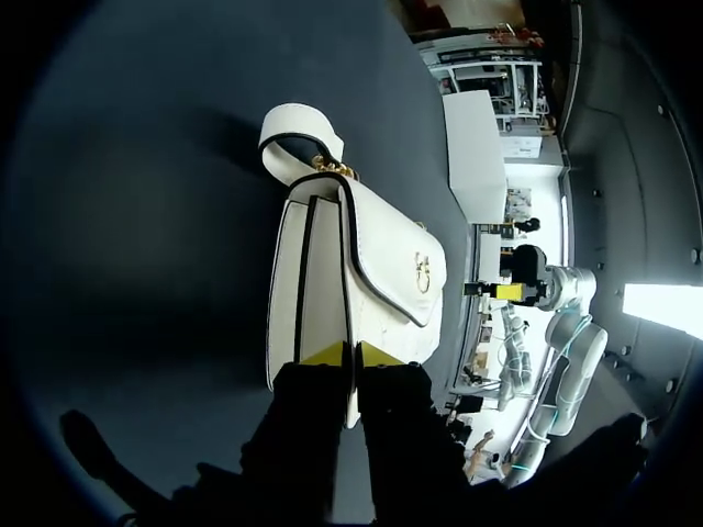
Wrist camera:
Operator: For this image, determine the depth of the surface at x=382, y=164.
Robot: 24.8 centimeters
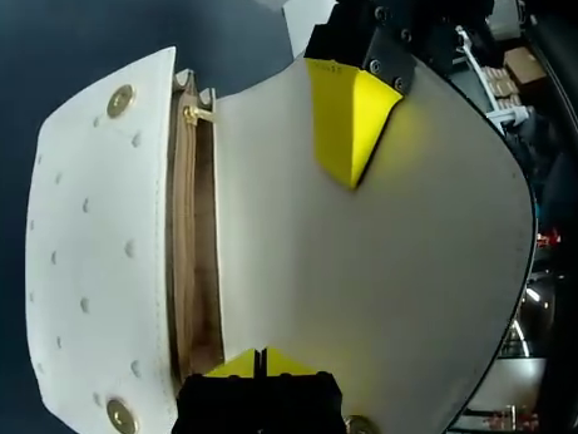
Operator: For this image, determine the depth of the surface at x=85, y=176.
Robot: 11.1 centimeters
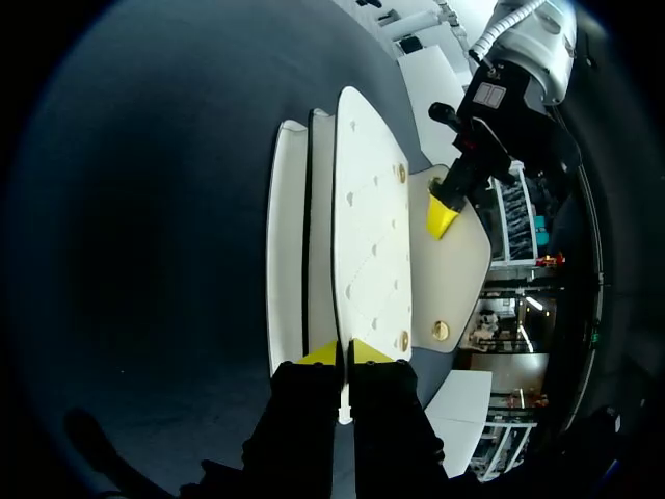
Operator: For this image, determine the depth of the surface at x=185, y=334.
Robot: 8.6 centimeters
